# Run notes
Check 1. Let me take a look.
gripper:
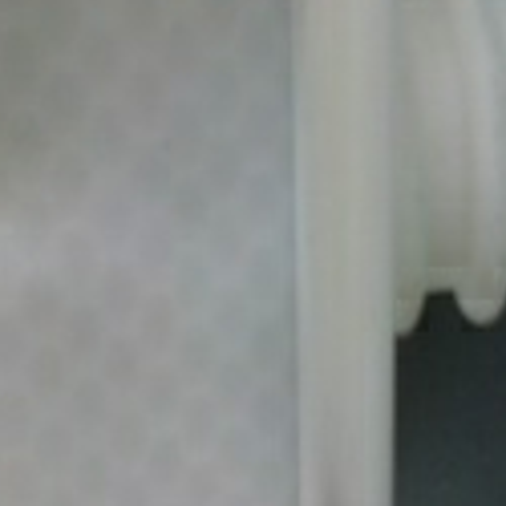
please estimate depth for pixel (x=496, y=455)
12 centimetres.
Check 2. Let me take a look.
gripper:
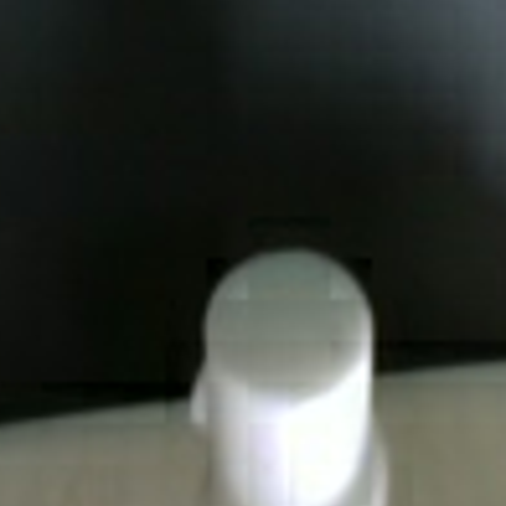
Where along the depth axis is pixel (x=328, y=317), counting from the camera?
10 centimetres.
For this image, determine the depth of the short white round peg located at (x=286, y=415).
9 centimetres.
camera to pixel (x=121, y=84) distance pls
12 centimetres.
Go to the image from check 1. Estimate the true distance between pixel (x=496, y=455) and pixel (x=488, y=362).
1 centimetre.
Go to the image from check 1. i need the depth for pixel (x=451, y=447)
11 centimetres.
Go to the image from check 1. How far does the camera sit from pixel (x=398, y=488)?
11 centimetres.
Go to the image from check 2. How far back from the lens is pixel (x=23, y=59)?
12 centimetres.
